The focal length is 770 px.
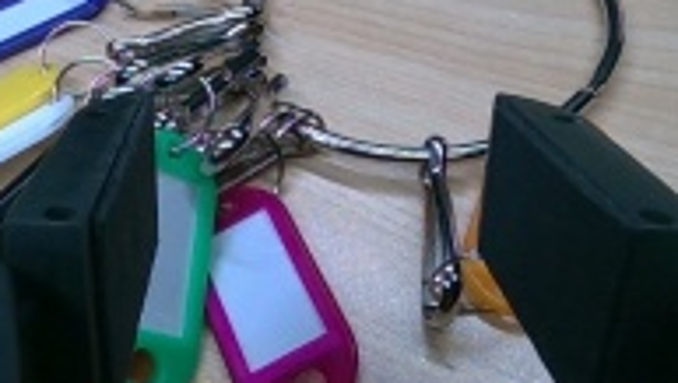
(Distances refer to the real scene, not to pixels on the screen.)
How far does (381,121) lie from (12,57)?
9.4cm

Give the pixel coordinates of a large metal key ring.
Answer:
(447, 22)

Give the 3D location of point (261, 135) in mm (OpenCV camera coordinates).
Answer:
(-16, -11, 152)

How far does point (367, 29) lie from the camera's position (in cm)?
18.0

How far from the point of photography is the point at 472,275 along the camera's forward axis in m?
0.136

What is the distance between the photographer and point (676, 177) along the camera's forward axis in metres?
0.153

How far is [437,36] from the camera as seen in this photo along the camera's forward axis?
0.178 meters

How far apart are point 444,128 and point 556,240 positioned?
78 millimetres

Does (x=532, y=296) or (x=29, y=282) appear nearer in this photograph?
(x=29, y=282)

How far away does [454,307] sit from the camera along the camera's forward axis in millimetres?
130

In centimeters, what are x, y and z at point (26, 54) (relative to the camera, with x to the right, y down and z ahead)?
(-7.8, -3.4, 18.2)

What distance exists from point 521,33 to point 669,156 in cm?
4.2

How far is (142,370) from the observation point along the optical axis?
130 millimetres

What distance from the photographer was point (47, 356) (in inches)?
2.86

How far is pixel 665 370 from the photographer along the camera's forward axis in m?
0.079

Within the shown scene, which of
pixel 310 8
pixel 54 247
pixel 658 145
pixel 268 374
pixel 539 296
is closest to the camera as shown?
pixel 54 247

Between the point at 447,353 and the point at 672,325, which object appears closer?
the point at 672,325

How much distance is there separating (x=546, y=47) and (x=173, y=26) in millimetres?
88
